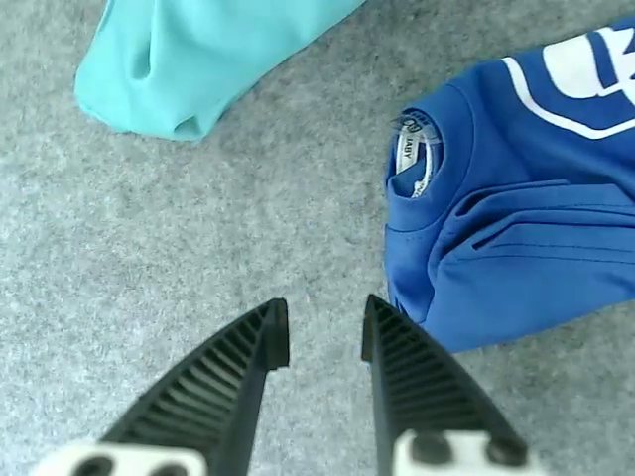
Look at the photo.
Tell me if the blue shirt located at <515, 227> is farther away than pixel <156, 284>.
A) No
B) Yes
A
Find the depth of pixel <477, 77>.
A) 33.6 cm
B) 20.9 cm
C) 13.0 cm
B
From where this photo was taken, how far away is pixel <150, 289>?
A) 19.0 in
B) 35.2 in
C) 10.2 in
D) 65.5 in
C
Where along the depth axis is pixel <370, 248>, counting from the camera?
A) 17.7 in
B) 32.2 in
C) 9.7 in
C
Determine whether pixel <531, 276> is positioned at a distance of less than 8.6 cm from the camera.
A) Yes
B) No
B
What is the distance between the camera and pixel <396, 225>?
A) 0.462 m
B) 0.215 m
B
